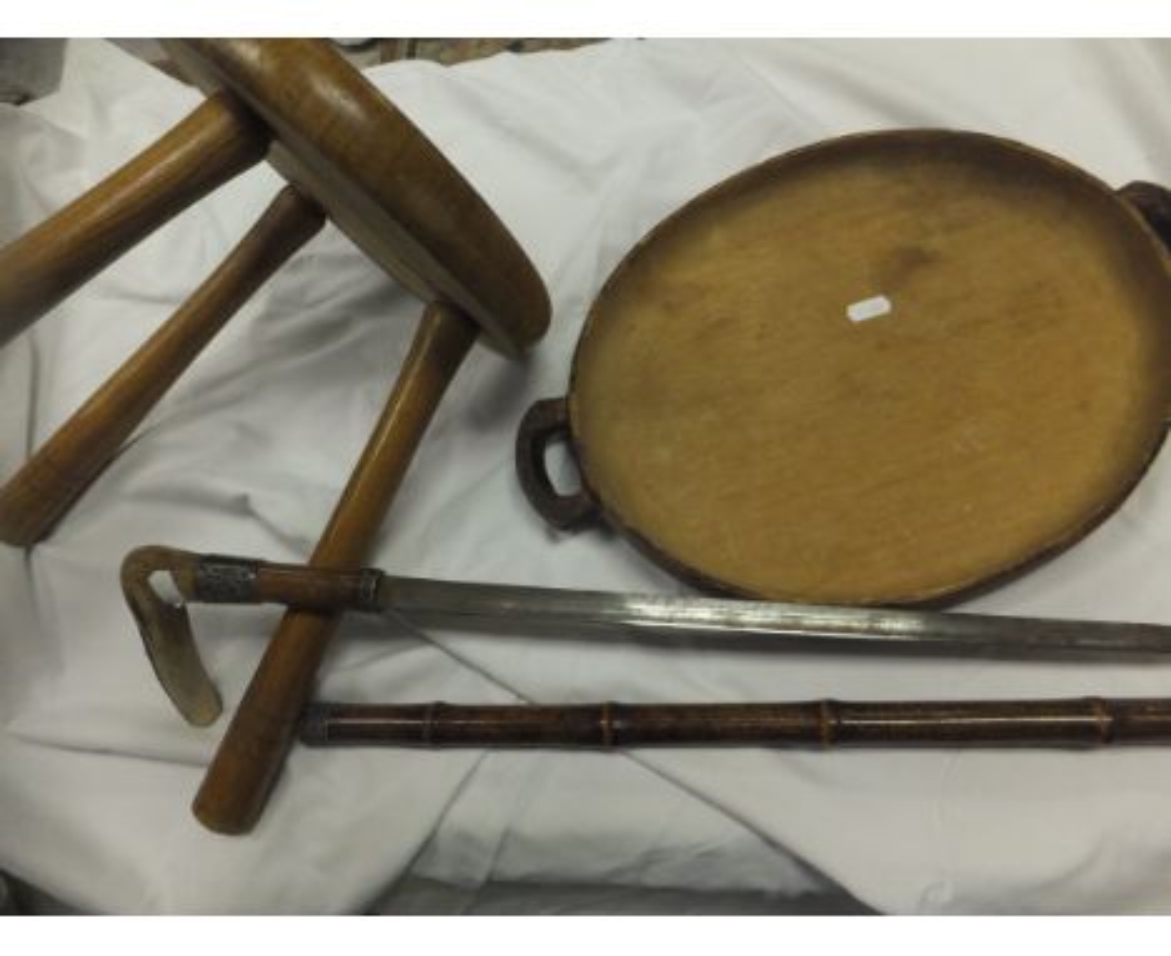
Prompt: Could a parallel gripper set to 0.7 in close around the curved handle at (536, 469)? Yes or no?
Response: No.

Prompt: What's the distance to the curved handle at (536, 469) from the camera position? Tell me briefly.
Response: 33.3 in from the camera.

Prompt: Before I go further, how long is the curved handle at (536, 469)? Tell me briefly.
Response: It's about 3.1 in long.

